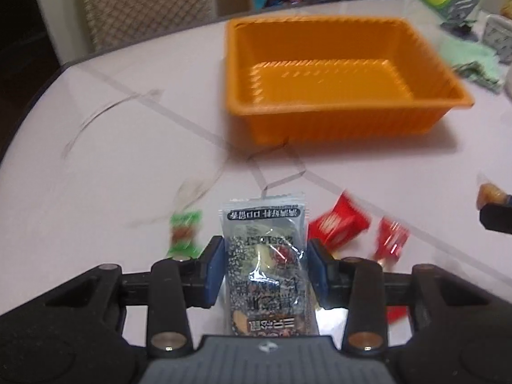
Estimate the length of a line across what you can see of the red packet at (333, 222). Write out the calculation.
Real size ≈ 3.2 cm
Edge pixels: (325, 213), (350, 240)
Size in the image = √((350 - 325)² + (240 - 213)²) = 37 px
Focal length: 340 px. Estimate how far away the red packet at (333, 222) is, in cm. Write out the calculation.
Distance = focal length × real size / size in the image = 340 × 3.2 / 37 = 29.4 cm
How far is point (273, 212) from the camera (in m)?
0.15
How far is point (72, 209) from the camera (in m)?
0.32
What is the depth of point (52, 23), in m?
1.10
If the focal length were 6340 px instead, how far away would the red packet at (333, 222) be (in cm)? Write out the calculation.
Distance = focal length × real size / size in the image = 6340 × 3.2 / 37 = 548.3 cm
